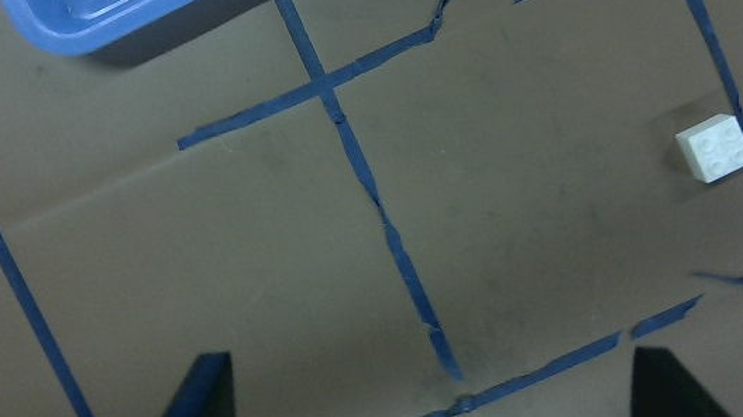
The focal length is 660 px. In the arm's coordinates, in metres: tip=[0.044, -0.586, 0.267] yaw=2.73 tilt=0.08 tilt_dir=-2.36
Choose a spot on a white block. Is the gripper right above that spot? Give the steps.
White block: at (714, 144)
Spot straight below the gripper: (388, 202)
Gap right in the image ≈ 0.201 m
Gap up in the image ≈ 0.034 m
Image right, in the arm's axes = (cos(yaw), sin(yaw)) = (cos(2.73), sin(2.73)) = (-0.916, 0.400)
Image up, in the arm's axes = (-sin(yaw), cos(yaw)) = (-0.400, -0.916)
Move = gap right × image right + gap up × image up = 0.201 × (-0.916, 0.400) + 0.034 × (-0.400, -0.916) = (-0.198, 0.049) m
New position = tip + move = (0.044, -0.586) + (-0.198, 0.049) = (-0.154, -0.537) m
Distance to move = √((-0.198)² + 0.049²) = 0.204 m
Lined up (within 0.02 m)? 0.204 ≥ 0.02, so no
